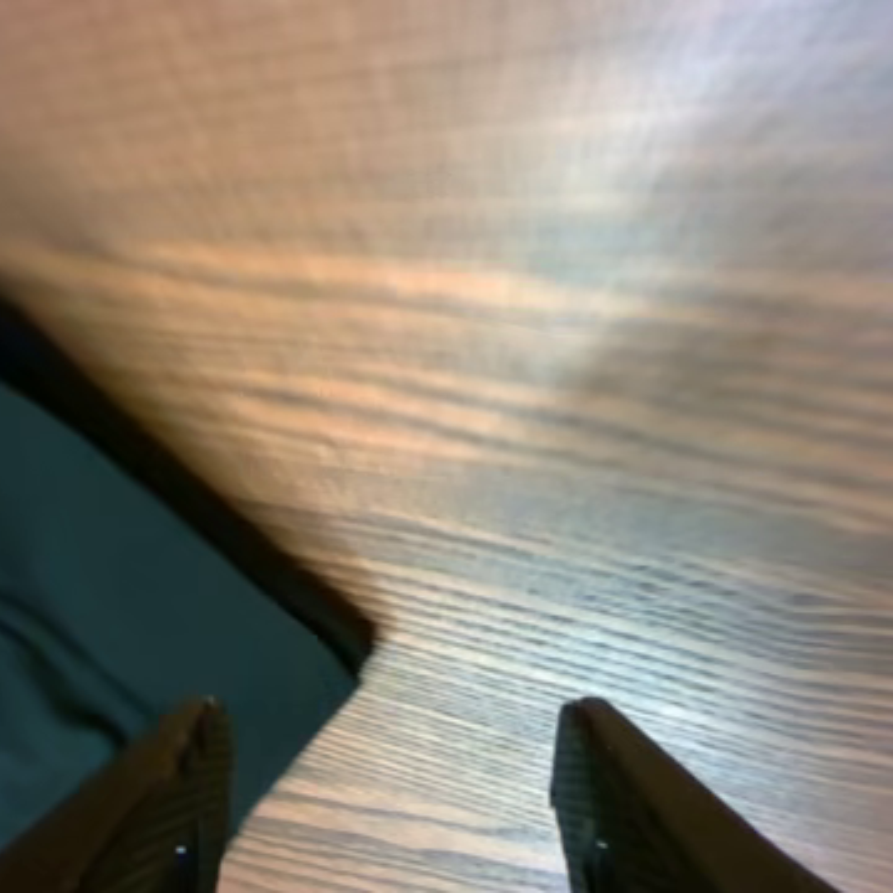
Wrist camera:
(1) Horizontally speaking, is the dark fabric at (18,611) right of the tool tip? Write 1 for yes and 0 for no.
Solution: 0
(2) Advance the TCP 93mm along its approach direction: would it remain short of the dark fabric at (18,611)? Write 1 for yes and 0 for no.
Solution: 1
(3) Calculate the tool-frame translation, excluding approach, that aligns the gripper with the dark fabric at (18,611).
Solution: left 133mm / down 101mm
